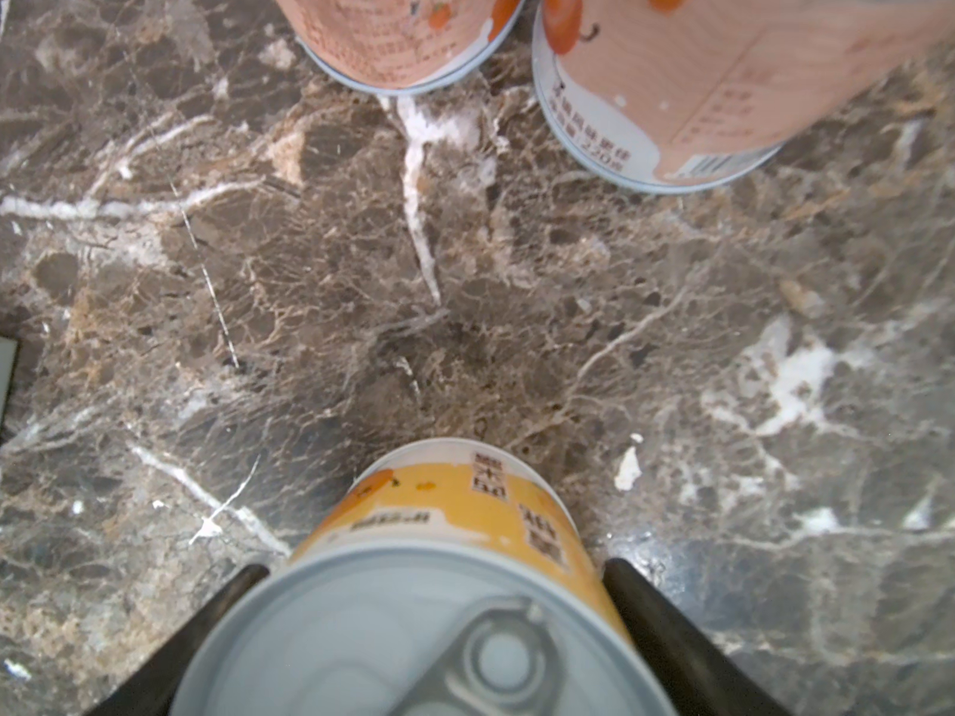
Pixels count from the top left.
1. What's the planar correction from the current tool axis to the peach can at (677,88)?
right 4.5 centimeters / up 9.5 centimeters
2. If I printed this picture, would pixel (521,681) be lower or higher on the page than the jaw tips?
lower
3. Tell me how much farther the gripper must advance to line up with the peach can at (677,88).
2.3 centimeters
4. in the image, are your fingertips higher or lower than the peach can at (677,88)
lower
